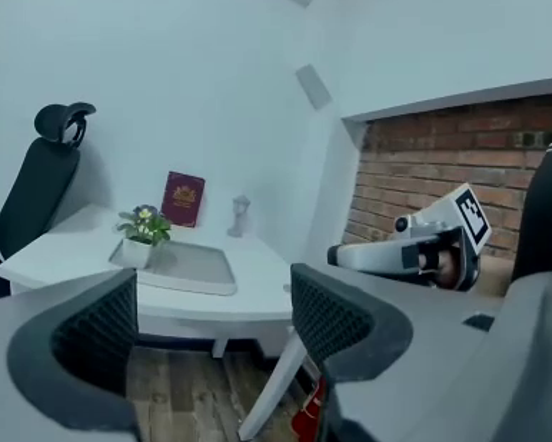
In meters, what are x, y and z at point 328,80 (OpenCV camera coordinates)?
(0.282, -0.640, 0.904)

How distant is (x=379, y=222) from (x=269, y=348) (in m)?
0.948

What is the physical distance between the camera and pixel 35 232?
0.363 meters

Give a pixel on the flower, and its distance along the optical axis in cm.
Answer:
(140, 225), 40.6 cm

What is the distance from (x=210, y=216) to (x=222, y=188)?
14.2 centimetres

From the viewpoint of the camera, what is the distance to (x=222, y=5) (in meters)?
0.693

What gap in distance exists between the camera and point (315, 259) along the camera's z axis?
1.095 meters

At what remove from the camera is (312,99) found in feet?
3.356

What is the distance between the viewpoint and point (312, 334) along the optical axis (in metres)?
0.090

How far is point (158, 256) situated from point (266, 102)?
2.738 ft

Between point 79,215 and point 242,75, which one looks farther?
point 242,75

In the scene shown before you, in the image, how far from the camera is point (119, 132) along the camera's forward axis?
0.674 metres

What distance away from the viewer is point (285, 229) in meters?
1.158

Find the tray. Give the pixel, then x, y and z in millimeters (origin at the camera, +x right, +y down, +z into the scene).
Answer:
[193, 265], at (-211, 125, 557)

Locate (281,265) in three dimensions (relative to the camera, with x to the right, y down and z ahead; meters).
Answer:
(0.019, 0.155, 0.786)

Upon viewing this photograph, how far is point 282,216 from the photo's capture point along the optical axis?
3.714ft

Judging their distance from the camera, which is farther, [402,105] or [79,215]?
[402,105]

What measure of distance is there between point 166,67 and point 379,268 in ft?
3.277

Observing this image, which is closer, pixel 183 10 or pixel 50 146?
pixel 50 146
